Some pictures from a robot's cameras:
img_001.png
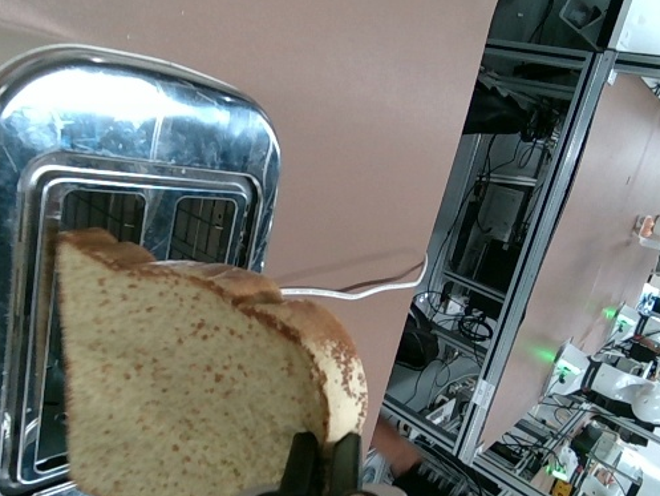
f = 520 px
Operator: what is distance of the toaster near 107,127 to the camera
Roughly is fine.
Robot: 21 centimeters
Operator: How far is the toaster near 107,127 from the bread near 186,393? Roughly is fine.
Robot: 11 centimeters
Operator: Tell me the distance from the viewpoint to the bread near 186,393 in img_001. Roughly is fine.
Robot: 18 centimeters
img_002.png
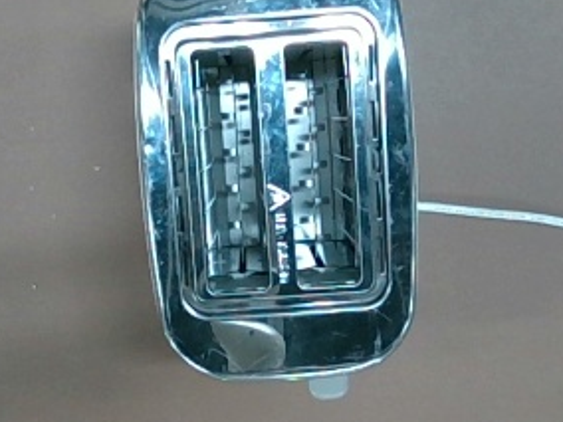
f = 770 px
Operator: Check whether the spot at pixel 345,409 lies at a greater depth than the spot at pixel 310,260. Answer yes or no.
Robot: yes
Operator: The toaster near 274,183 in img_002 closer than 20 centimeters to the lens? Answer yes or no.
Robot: no
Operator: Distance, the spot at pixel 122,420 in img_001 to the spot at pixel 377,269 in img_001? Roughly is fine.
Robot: 56 centimeters
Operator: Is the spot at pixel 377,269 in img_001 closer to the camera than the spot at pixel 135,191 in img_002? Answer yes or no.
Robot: no
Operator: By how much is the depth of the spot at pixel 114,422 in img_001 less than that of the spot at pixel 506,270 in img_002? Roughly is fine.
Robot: 43 centimeters
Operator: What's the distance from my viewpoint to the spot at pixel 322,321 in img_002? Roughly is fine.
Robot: 45 centimeters
